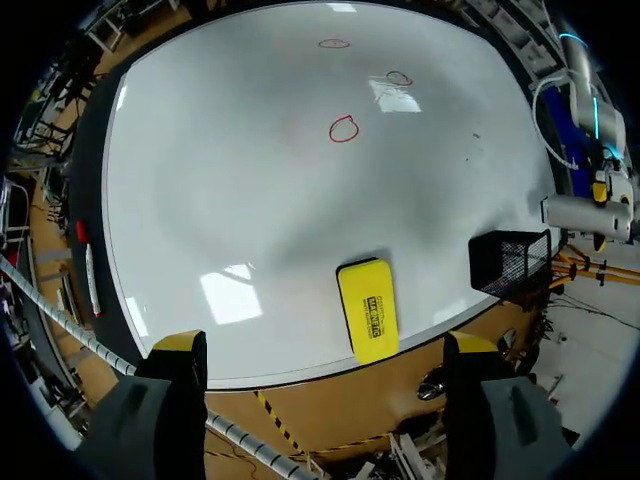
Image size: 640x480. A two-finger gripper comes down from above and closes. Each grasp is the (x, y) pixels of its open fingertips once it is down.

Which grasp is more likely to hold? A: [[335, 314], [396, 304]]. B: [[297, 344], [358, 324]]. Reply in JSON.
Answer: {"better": "A", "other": "finger_hits_object"}

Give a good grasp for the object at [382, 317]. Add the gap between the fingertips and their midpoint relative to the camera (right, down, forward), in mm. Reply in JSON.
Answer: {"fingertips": [[334, 319], [397, 301]], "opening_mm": 72, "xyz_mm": [44, 70, 215]}

